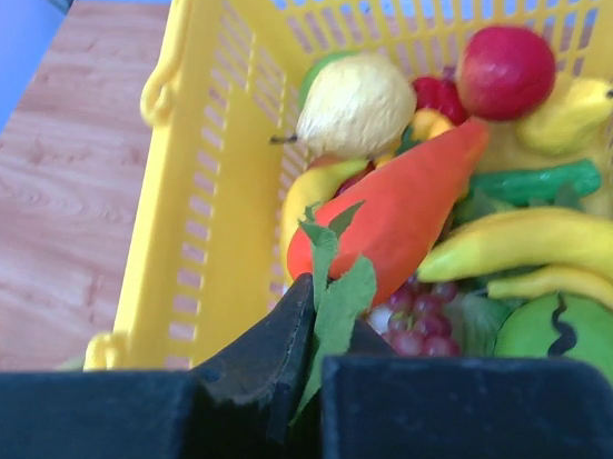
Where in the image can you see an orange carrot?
(397, 203)

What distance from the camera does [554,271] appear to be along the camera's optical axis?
295mm

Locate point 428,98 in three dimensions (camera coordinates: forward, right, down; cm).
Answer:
(38.6, 10.1, -10.8)

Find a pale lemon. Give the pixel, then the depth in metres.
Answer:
[355, 103], 0.311 metres

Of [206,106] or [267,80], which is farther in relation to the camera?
[267,80]

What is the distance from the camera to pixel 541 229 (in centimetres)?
28.6

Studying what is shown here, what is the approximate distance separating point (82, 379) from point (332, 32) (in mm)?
400

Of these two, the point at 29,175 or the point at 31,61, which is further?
the point at 31,61

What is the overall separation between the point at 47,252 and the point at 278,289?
409 mm

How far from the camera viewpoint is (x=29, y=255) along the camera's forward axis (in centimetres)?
65.0

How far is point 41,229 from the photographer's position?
658 millimetres

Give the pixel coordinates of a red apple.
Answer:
[505,68]

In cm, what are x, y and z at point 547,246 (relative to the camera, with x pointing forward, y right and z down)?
(28.5, 15.0, 1.0)

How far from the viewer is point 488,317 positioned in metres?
0.338

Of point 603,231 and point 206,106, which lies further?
point 206,106

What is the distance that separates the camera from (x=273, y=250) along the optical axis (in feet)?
1.228

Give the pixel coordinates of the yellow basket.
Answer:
[209,132]

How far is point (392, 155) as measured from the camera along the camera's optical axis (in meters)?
0.367

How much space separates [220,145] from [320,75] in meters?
0.084

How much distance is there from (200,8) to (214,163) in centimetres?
10.5

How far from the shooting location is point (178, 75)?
299 mm
